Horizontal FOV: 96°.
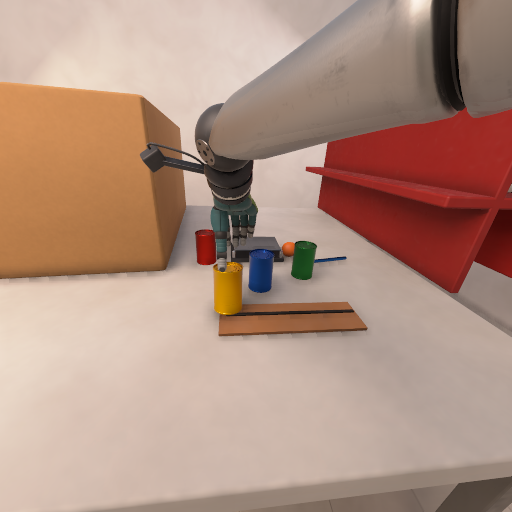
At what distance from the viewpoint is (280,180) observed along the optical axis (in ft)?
8.727

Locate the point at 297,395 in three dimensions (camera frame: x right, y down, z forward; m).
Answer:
(0.061, 0.204, 0.335)

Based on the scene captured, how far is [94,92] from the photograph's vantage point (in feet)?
1.516

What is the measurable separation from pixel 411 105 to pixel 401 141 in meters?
0.874

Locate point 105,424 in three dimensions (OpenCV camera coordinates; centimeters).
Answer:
(-19.0, 21.2, 28.8)

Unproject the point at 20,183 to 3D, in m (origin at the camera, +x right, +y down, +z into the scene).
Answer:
(-0.514, -0.158, 0.499)

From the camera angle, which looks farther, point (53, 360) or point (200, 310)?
point (200, 310)

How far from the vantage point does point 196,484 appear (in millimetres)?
241

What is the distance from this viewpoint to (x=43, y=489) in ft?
0.761

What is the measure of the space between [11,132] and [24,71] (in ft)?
8.616

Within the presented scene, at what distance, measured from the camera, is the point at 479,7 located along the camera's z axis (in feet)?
0.247

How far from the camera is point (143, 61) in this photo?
2.094 metres

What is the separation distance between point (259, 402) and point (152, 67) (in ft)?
9.260

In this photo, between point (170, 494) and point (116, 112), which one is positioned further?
point (116, 112)

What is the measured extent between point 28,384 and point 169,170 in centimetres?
65.9

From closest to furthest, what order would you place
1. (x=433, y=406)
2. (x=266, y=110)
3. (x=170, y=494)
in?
(x=266, y=110) → (x=170, y=494) → (x=433, y=406)

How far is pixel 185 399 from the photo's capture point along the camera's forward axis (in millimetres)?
322

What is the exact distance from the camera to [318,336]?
1.461 ft

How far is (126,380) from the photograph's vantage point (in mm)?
343

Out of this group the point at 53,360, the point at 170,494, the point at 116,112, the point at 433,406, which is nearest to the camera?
the point at 170,494

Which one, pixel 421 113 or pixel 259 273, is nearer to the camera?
pixel 421 113

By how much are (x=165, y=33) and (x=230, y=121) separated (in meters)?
2.713

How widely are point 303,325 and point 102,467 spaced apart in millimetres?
349
